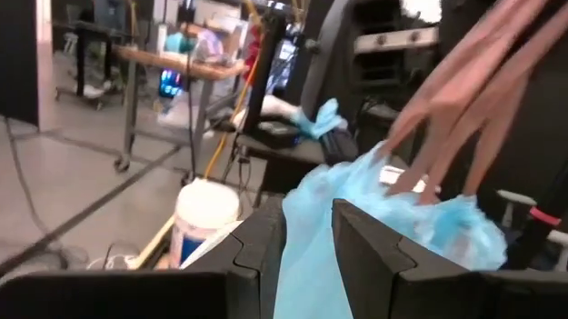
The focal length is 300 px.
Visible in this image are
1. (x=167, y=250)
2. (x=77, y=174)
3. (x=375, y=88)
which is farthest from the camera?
(x=77, y=174)

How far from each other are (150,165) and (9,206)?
40.37 inches

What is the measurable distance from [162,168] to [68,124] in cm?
126.6

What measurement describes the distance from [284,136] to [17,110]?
10.177 feet

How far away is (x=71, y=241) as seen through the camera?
1.668 metres

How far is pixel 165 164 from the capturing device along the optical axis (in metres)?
2.816

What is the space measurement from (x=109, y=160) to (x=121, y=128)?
0.812 meters

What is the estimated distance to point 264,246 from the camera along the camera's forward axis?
68 millimetres

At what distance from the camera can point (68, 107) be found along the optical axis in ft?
11.378

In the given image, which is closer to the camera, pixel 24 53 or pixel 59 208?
pixel 59 208

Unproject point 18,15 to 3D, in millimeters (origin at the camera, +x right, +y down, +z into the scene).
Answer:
(-2265, -1225, 2510)

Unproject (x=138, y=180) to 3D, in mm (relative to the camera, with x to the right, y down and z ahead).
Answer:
(-1205, 173, 2429)

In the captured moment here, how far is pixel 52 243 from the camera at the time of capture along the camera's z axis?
162.3 cm

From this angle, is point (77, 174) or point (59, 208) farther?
point (77, 174)

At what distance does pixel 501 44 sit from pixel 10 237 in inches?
87.14

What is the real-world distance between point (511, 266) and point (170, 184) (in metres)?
2.365

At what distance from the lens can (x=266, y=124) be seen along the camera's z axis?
39.90 inches

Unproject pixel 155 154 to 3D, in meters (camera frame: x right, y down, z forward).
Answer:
(-1.272, -0.054, 2.916)

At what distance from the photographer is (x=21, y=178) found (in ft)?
6.817

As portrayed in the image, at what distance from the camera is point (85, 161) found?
2.497m

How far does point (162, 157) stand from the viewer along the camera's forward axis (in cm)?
289.1

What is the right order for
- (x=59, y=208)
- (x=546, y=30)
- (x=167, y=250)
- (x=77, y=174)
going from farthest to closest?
1. (x=77, y=174)
2. (x=59, y=208)
3. (x=167, y=250)
4. (x=546, y=30)
